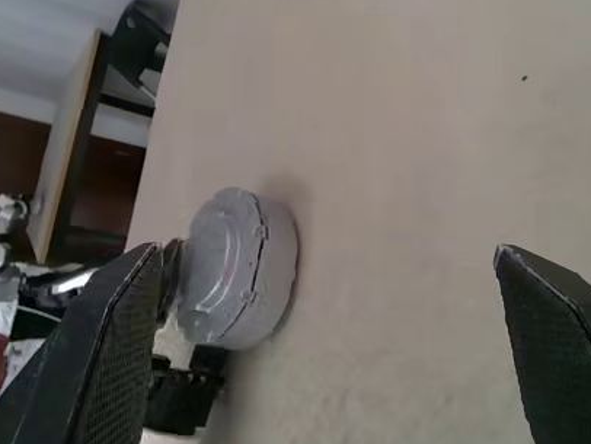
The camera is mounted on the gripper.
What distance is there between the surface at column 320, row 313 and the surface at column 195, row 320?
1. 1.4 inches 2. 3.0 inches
2. 3.0 inches

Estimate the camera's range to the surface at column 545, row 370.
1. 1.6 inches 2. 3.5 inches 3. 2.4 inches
2. 3.5 inches

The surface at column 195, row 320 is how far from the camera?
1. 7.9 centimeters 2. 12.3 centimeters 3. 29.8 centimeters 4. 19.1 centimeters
3. 29.8 centimeters

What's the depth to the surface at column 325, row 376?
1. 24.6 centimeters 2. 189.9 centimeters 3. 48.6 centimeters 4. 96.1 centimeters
1. 24.6 centimeters

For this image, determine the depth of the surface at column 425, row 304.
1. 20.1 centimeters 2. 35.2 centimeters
1. 20.1 centimeters

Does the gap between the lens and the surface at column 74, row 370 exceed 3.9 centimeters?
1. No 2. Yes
2. Yes

